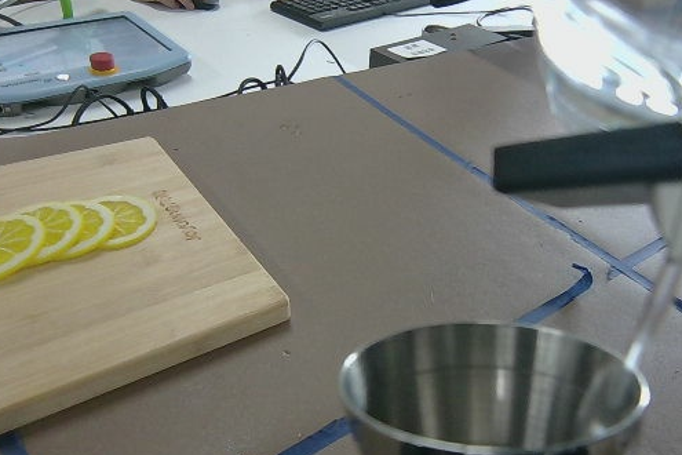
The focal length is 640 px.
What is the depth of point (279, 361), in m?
0.38
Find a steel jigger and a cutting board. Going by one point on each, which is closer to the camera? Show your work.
Steel jigger: at (492, 452), depth ≈ 14.6 cm
Cutting board: at (108, 313), depth ≈ 36.8 cm
Comparison: 14.6 < 36.8
Closer: steel jigger
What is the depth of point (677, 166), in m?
0.13
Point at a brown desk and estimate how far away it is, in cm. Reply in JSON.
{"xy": [382, 215], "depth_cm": 51.1}
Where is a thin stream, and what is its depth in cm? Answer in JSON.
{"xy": [666, 279], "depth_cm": 47.0}
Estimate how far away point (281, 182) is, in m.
0.53
